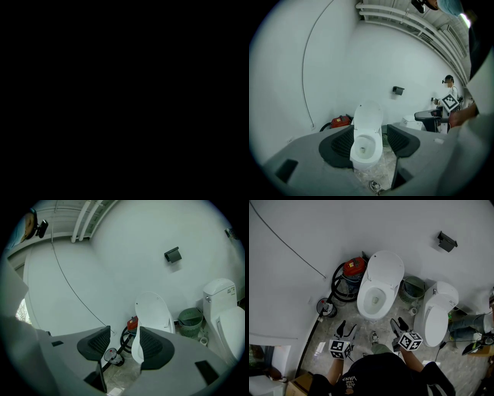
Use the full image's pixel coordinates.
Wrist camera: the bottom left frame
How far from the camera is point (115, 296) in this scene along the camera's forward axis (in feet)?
3.938

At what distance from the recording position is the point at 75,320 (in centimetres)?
62.7

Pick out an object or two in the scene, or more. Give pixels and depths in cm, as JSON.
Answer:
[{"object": "lid", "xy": [153, 309], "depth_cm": 57.8}]

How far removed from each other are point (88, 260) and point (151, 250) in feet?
3.857

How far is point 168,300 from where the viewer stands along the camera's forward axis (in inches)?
28.83

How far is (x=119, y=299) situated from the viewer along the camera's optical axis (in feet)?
4.090

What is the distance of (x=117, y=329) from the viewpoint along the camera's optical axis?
40.06 inches

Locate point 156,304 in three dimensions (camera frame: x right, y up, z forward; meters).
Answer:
(0.345, -0.066, 0.537)

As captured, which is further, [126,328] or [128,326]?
[126,328]

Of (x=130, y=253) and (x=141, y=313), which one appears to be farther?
(x=130, y=253)

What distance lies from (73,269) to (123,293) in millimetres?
1069

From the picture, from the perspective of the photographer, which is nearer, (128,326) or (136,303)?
(136,303)

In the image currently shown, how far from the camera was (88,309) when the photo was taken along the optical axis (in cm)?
79.2

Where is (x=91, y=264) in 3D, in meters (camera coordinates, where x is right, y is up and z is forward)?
(-0.651, 0.682, 1.002)

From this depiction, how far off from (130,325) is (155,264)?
99.3 cm

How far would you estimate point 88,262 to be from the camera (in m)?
0.974

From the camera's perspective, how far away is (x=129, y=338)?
105.3 centimetres

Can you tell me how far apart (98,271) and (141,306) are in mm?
1064
